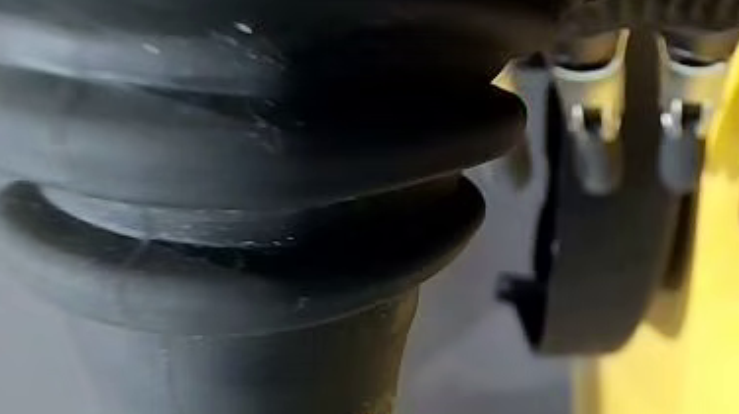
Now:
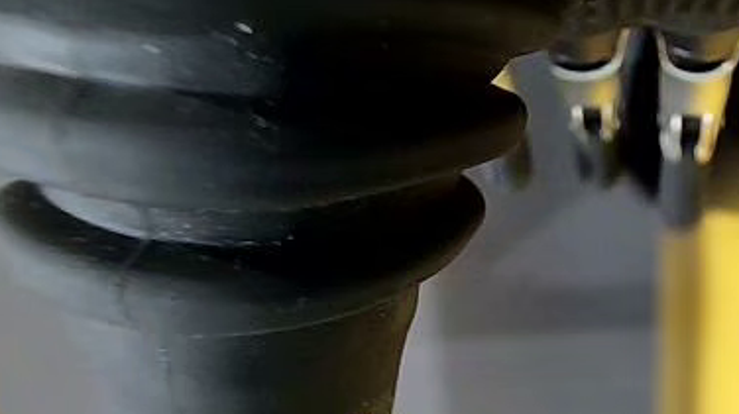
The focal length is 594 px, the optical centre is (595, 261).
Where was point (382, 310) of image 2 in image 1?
on the gripper
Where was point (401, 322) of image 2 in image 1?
on the gripper
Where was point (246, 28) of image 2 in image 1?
on the gripper
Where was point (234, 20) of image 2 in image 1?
on the gripper
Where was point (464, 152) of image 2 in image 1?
on the gripper
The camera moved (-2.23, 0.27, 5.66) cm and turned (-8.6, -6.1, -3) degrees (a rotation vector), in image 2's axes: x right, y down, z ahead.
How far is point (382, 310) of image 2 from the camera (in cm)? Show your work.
In image 1: it moves with the camera, so can't triangulate
Estimated depth ≈ 6.9 cm
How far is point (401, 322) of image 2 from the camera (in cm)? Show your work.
In image 1: it moves with the camera, so can't triangulate
Estimated depth ≈ 7.5 cm
